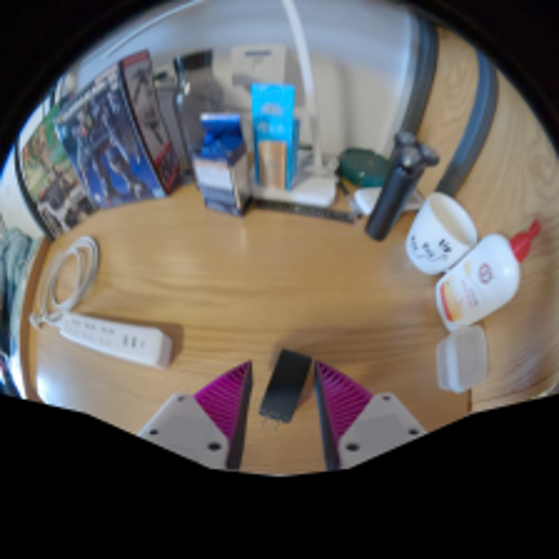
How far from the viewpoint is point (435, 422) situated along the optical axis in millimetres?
175

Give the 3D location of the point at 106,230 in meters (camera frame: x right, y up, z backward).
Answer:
(-0.340, 0.094, -0.314)

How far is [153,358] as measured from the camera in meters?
0.193

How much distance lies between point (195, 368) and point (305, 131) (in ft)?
1.544

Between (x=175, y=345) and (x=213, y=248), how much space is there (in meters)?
0.140

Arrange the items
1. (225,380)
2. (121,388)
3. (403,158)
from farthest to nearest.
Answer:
(121,388)
(403,158)
(225,380)

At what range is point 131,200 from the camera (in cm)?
33.3

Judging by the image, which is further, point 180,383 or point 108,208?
point 108,208

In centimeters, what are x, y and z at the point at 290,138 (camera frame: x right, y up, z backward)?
(1.3, 17.3, -22.9)

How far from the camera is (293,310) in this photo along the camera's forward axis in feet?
0.823

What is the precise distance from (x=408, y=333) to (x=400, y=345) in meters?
0.021

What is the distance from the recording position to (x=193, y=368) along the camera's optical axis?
217 mm

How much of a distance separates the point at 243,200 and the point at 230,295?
0.139m

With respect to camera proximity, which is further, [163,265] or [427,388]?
[163,265]

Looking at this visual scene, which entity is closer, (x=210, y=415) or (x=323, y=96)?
(x=210, y=415)

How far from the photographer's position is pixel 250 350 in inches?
9.00

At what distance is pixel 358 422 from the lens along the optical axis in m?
0.079

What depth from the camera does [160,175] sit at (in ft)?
0.997

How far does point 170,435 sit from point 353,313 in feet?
0.754

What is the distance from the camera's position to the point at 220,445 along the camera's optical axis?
0.212 ft

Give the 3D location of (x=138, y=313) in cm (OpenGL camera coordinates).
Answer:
(-18.8, -4.6, -24.4)

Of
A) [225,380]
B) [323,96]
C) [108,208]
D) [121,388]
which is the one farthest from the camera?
[108,208]

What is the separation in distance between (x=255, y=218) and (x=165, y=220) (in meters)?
0.153
